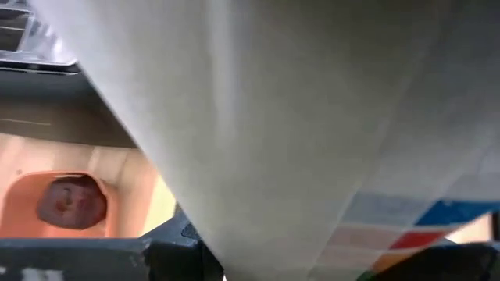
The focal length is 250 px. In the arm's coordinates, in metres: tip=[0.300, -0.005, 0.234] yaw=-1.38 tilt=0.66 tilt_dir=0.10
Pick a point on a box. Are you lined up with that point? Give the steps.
Box: pixel (297, 117)
Going straight down, the gripper lands at: (275, 187)
Gap right in the image ≈ -0.005 m (as if seen from straight overhead; perspective puts the point's pixel right of the landing spot)
Gap up in the image ≈ 0.005 m
Image right, in the arm's axes = (cos(yaw), sin(yaw)) = (cos(-1.38), sin(-1.38)) = (0.190, -0.982)
Image up, in the arm's axes = (-sin(yaw), cos(yaw)) = (0.982, 0.190)
Move = gap right × image right + gap up × image up = -0.005 × (0.190, -0.982) + 0.005 × (0.982, 0.190) = (0.004, 0.006) m
Goal = tip + move = (0.300, -0.005) + (0.004, 0.006) = (0.304, 0.001) m
Distance to move = √(0.004² + 0.006²) = 0.007 m
Lined up (within 0.02 m)? 0.007 < 0.02, so yes
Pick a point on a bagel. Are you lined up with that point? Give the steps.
Bagel: pixel (71, 198)
Going straight down, the gripper lands at: (275, 187)
Gap right in the image ≈ -0.191 m
Gap up in the image ≈ 0.009 m (as if seen from straight overhead; perspective puts the point's pixel below the landing spot)
Image right, in the arm's axes = (cos(yaw), sin(yaw)) = (cos(-1.38), sin(-1.38)) = (0.190, -0.982)
Image up, in the arm's axes = (-sin(yaw), cos(yaw)) = (0.982, 0.190)
Move = gap right × image right + gap up × image up = -0.191 × (0.190, -0.982) + 0.009 × (0.982, 0.190) = (-0.027, 0.189) m
Goal = tip + move = (0.300, -0.005) + (-0.027, 0.189) = (0.273, 0.184) m
Distance to move = √((-0.027)² + 0.189²) = 0.191 m
Lined up (within 0.02 m)? 0.191 ≥ 0.02, so no
